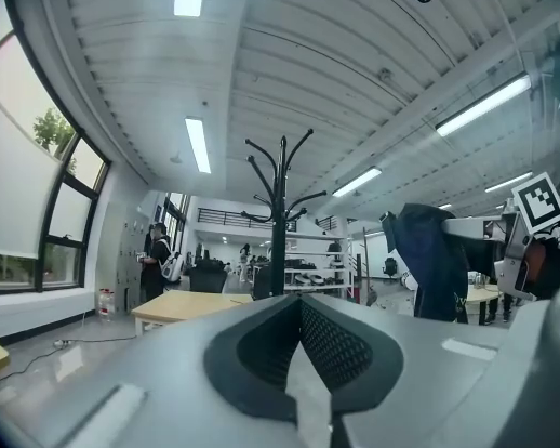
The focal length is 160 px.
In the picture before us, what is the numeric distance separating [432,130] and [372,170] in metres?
1.06

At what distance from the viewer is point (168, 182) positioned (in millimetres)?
3478

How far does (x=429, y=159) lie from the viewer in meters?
2.00

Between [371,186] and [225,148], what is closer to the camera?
[225,148]

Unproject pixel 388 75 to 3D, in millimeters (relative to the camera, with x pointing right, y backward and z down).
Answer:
(1002, -997, -1436)

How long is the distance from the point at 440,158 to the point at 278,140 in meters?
2.80

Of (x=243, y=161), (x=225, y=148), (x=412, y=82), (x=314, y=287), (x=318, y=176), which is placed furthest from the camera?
(x=314, y=287)

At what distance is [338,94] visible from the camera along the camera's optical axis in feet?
4.47

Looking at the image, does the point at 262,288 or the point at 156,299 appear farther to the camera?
the point at 262,288

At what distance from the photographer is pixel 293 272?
142.83 inches

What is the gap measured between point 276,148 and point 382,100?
5.261ft

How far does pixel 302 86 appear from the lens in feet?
4.37

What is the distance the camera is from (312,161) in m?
2.63

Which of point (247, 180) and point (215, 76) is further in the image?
point (247, 180)

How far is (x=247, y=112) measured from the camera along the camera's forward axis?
1718 millimetres

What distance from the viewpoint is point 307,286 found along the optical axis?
355.4cm

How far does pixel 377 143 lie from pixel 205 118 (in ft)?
7.48

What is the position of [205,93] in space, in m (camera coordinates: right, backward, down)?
(-0.859, -1.441, -1.420)

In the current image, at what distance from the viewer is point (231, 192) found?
12.670 feet

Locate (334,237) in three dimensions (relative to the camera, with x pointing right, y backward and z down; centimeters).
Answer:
(142.7, -410.8, 36.5)

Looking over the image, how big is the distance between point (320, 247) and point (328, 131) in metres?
3.43

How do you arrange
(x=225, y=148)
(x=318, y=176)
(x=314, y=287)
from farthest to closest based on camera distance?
1. (x=314, y=287)
2. (x=318, y=176)
3. (x=225, y=148)

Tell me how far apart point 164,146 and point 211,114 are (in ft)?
4.14
